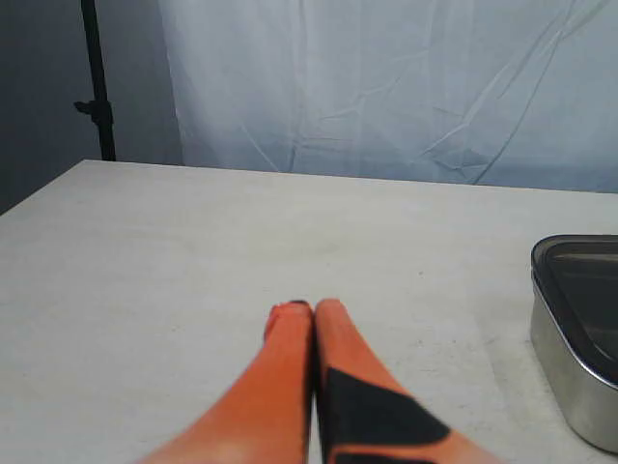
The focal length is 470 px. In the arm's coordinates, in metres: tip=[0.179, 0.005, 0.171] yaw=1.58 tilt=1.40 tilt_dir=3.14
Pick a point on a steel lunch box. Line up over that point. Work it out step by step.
Steel lunch box: pixel (569, 388)
Where the gripper would land: below the picture
Error right in the picture ~ 0.185 m
Error up in the picture ~ 0.130 m
Picture right, in the arm's axes = (cos(yaw), sin(yaw)) = (cos(1.58), sin(1.58)) = (-0.009, 1.000)
Picture up, in the arm's axes = (-sin(yaw), cos(yaw)) = (-1.000, -0.009)
Move = error right * picture right + error up * picture up = 0.185 * (-0.009, 1.000) + 0.130 * (-1.000, -0.009) = (-0.132, 0.184) m
Target = tip + move = (0.179, 0.005) + (-0.132, 0.184) = (0.047, 0.189) m
Distance to move = sqrt((-0.132)**2 + 0.184**2) = 0.226 m
Lined up to begin with (within 0.02 m)? 0.226 >= 0.02, so no
